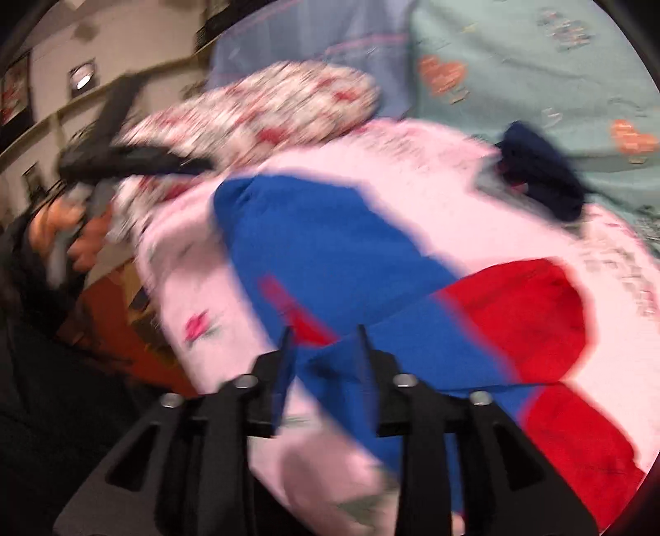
Q1. Which is the more faraway one, the point at (297,429) or the point at (128,288)?
A1. the point at (128,288)

Q2. How far from the point at (373,144) is the point at (203,415) in metres?
A2. 0.653 meters

Q3. Tell me whether the point at (473,412) is closer to the camera than the point at (373,144). Yes or no?
A3. yes

Q4. How much distance separates the camera from the point at (170,193) in metres?
A4. 0.397 meters

Q5. Can you measure the point at (297,429) to the point at (473,412) in metres?
A5. 0.116 meters

